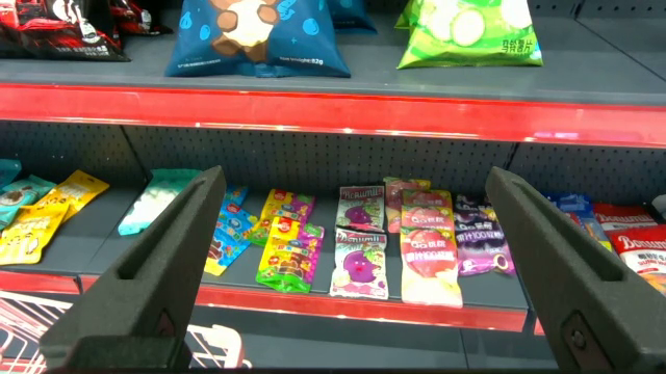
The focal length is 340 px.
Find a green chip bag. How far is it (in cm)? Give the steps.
Location: (470, 32)
Opposite edges: (411, 34), (534, 31)
Apparent span = sqrt((534 - 411)^2 + (34 - 31)^2) = 123 px
True span: about 14.0 cm
Depth = focal length * true span / apparent span = 340 * 14.0 / 123 = 38.7 cm
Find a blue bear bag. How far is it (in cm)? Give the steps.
Location: (255, 37)
Opposite edges: (178, 38), (334, 38)
Apparent span = 334 - 178 = 156 px
True span: about 17.2 cm
Depth = focal length * true span / apparent span = 340 * 17.2 / 156 = 37.5 cm
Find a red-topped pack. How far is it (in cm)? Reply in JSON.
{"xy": [618, 217], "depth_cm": 77.1}
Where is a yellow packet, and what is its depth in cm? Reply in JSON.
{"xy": [81, 186], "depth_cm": 92.7}
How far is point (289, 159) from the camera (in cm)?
84.9
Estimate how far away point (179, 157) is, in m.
0.886
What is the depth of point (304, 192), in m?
0.885
